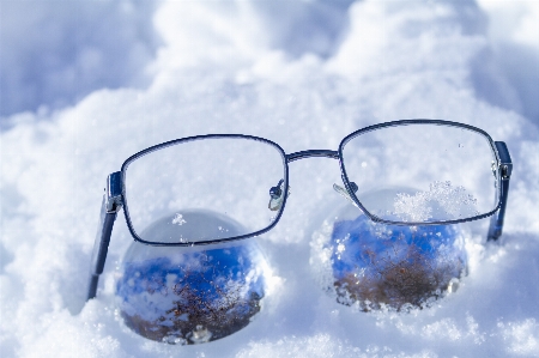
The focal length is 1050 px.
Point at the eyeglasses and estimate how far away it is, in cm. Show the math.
Position in the image: (264, 188)
Opposite edges: (102, 202), (512, 167)
Size in pixels = √((512 - 102)² + (202 - 167)²) = 411 px
Physical size ≈ 14.4 cm
Depth = focal length · physical size / size in pixels = 1050 · 14.4 / 411 = 36.8 cm
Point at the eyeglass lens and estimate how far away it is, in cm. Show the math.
Position in the image: (204, 189)
Opposite edges: (126, 202), (284, 174)
Size in pixels = √((284 - 126)² + (202 - 174)²) = 160 px
Physical size ≈ 5.6 cm
Depth = focal length · physical size / size in pixels = 1050 · 5.6 / 160 = 36.8 cm
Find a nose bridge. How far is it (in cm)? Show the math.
Position in the image: (312, 155)
Opposite edges: (286, 156), (338, 152)
Size in pixels = √((338 - 286)² + (156 - 152)²) = 52 px
Physical size ≈ 1.6 cm
Depth = focal length · physical size / size in pixels = 1050 · 1.6 / 52 = 32.3 cm
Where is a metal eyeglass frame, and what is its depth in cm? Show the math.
Position in the image: (119, 192)
Opposite edges: (101, 213), (510, 163)
Size in pixels = √((510 - 101)² + (213 - 163)²) = 412 px
Physical size ≈ 12.3 cm
Depth = focal length · physical size / size in pixels = 1050 · 12.3 / 412 = 31.3 cm
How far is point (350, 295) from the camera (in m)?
0.325
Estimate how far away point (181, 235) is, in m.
0.314
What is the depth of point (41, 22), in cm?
43.5
